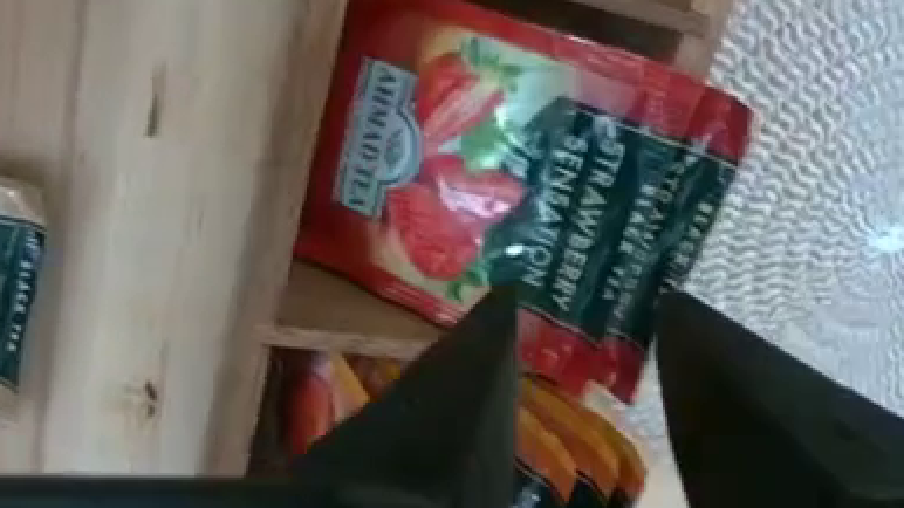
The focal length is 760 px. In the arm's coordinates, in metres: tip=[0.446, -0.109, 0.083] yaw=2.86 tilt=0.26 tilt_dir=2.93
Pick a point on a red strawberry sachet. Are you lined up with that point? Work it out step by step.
Red strawberry sachet: pixel (525, 167)
Spot straight below the gripper: (511, 209)
Error right in the picture ~ 0.003 m
Error up in the picture ~ 0.008 m
Picture right, in the arm's axes = (cos(yaw), sin(yaw)) = (cos(2.86), sin(2.86)) = (-0.961, 0.278)
Picture up, in the arm's axes = (-sin(yaw), cos(yaw)) = (-0.278, -0.961)
Move = error right * picture right + error up * picture up = 0.003 * (-0.961, 0.278) + 0.008 * (-0.278, -0.961) = (-0.005, -0.007) m
New position = tip + move = (0.446, -0.109) + (-0.005, -0.007) = (0.441, -0.116) m
Length of the move = sqrt((-0.005)**2 + (-0.007)**2) = 0.009 m
Lined up (within 0.02 m)? 0.009 < 0.02, so yes
